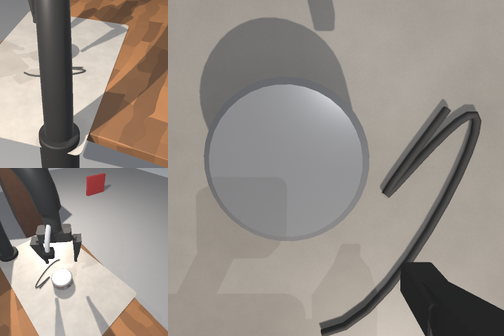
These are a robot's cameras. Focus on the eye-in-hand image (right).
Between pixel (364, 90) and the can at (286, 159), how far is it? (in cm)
~6.6 centimetres

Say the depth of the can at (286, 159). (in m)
About 0.155 metres.

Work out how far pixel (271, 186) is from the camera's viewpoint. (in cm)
Maybe 15.6 centimetres.

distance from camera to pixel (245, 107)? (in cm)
Roughly 14.9 centimetres from the viewpoint.

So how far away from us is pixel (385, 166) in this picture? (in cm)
Around 19.4 centimetres.

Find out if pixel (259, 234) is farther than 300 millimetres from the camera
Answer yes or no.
no

